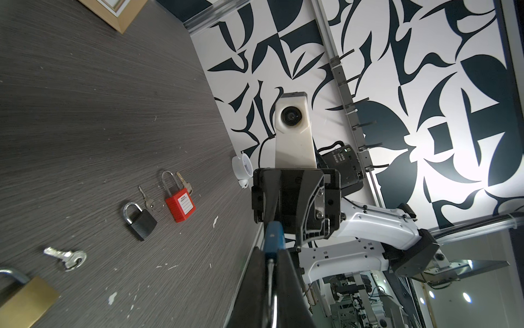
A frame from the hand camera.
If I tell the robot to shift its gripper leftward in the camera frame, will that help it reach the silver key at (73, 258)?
Yes
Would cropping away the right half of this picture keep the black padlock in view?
Yes
